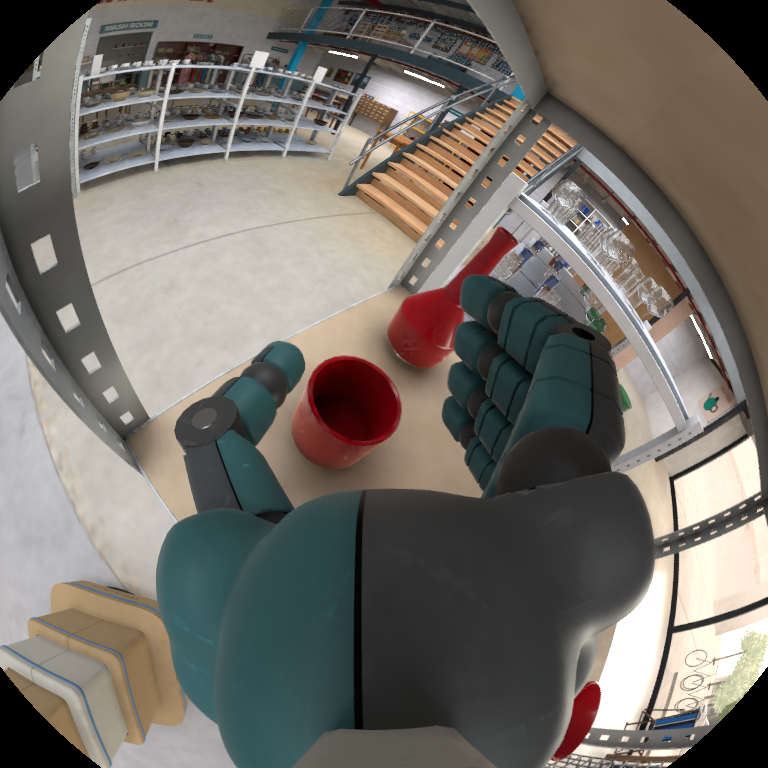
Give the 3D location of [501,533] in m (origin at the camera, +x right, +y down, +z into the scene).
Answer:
(0.015, 0.019, 0.030)

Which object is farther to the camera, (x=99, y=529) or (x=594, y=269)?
(x=99, y=529)

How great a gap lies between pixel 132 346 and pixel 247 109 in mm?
3842

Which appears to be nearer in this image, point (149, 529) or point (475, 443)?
point (475, 443)

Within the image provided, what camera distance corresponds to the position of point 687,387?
14.158 ft

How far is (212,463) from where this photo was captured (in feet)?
0.28

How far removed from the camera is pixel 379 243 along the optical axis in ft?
8.47

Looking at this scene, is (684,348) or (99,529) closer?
(99,529)

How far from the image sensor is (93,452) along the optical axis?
75.3 cm

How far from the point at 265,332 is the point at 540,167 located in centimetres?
398.3

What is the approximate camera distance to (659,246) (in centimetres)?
285.5

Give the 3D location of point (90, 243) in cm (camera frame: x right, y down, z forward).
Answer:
(-212.4, -101.7, 110.3)

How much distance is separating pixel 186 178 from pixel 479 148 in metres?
3.68

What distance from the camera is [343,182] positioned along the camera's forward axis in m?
3.17

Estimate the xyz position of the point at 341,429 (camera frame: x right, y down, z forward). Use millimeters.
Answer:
(-41, 44, 275)

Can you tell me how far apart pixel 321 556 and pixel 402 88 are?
10.00 m

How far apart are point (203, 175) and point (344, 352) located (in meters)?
3.29

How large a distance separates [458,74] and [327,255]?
4957 mm

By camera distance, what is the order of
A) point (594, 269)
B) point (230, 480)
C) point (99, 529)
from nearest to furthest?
point (230, 480) → point (594, 269) → point (99, 529)

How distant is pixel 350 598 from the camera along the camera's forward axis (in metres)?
0.02

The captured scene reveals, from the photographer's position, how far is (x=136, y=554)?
0.68m

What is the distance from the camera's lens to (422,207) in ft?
9.16

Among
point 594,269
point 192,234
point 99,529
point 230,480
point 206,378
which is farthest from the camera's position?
point 192,234
